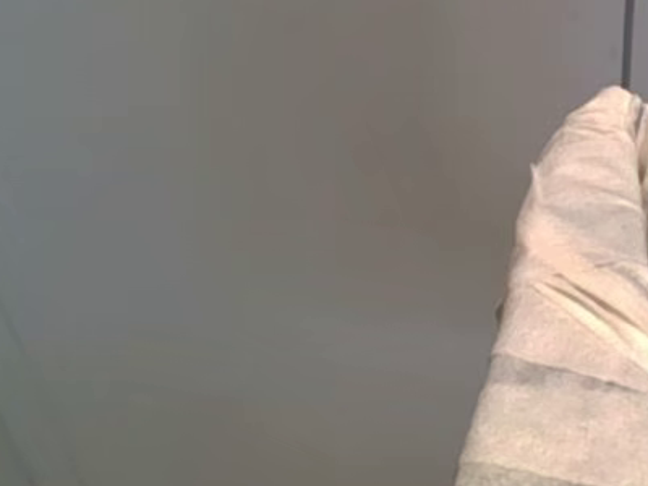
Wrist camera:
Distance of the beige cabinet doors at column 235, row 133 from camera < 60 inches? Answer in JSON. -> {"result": true}
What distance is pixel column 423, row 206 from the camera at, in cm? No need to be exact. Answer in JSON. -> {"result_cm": 68}
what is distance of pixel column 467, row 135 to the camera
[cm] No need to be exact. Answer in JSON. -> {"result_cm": 63}
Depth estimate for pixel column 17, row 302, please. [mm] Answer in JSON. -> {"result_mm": 913}
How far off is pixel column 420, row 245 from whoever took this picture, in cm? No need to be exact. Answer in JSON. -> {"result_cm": 70}
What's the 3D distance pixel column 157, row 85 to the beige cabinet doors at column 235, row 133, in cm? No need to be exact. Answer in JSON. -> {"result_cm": 6}
